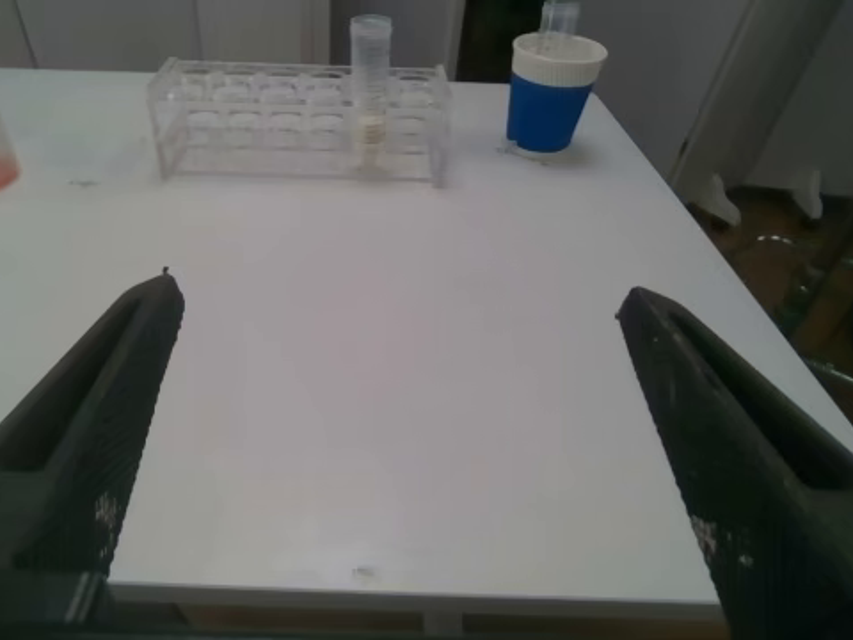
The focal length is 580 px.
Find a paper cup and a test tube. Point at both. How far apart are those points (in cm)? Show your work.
Paper cup: at (557, 73), depth ≈ 47.0 cm
Test tube: at (366, 100), depth ≈ 45.3 cm
Offset in the image plane ≈ 15.9 cm
Depth offset = 47.0 - 45.3 = 1.7 cm
Total distance = √(offset in the image plane² + depth offset²) = √(15.9² + 1.7²) = 16.0 cm
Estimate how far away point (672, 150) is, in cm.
155.2
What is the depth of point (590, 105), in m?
0.622
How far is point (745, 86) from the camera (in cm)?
149.4
